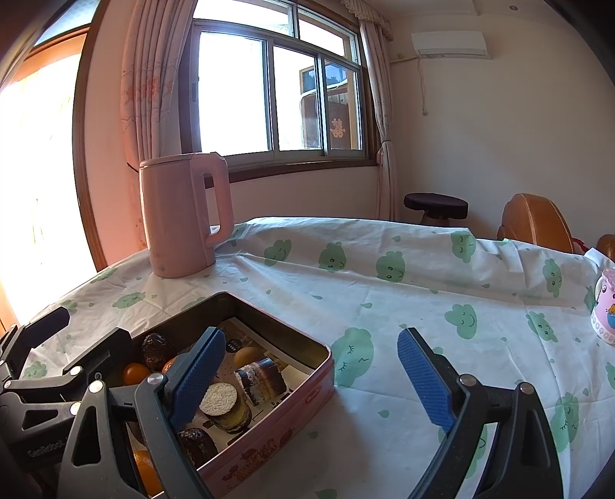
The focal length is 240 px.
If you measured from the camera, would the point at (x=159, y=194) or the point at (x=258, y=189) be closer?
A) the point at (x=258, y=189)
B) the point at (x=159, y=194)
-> B
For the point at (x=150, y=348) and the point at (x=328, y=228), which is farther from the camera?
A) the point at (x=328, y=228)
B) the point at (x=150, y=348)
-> A
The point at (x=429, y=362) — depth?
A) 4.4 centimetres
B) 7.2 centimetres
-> B
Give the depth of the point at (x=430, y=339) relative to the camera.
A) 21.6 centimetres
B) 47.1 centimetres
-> A
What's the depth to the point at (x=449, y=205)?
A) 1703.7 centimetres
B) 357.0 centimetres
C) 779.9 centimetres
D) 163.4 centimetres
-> D
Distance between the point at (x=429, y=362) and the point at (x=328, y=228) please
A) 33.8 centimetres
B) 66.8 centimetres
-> A
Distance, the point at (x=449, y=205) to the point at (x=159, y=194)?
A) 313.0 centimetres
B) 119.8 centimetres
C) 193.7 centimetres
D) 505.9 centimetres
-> C
